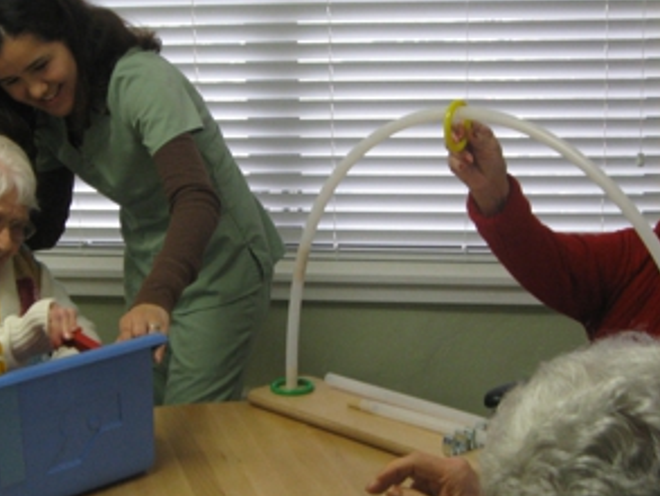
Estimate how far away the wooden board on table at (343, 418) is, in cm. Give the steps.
Opposite edges: (254, 388), (441, 452)
Real size ≈ 35.0 cm
Size in the image = √((441 − 254)² + (452 − 388)²) = 198 px
Focal length ≈ 1140 px
Depth = focal length × real size / size in the image = 1140 × 35.0 / 198 = 201.5 cm
